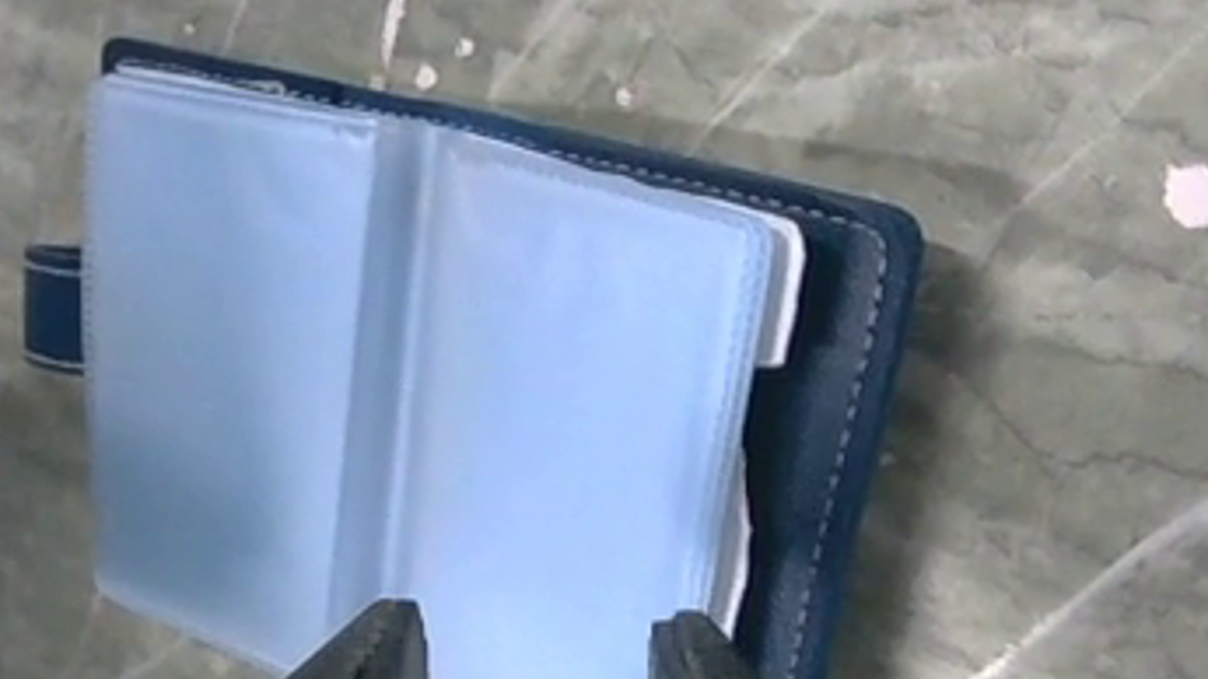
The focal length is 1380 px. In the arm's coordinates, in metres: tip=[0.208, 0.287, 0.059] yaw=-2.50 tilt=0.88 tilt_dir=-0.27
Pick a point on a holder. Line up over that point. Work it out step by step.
Holder: at (460, 460)
Spot straight below the gripper: (704, 558)
Error right in the picture ≈ -0.046 m
Error up in the picture ≈ 0.006 m
Picture right, in the arm's axes = (cos(yaw), sin(yaw)) = (cos(-2.50), sin(-2.50)) = (-0.801, -0.598)
Picture up, in the arm's axes = (-sin(yaw), cos(yaw)) = (0.598, -0.801)
Move = error right × picture right + error up × picture up = -0.046 × (-0.801, -0.598) + 0.006 × (0.598, -0.801) = (0.040, 0.023) m
Goal = tip + move = (0.208, 0.287) + (0.040, 0.023) = (0.248, 0.310) m
Length of the move = √(0.040² + 0.023²) = 0.046 m
Lined up to begin with (within 0.02 m)? 0.046 ≥ 0.02, so no
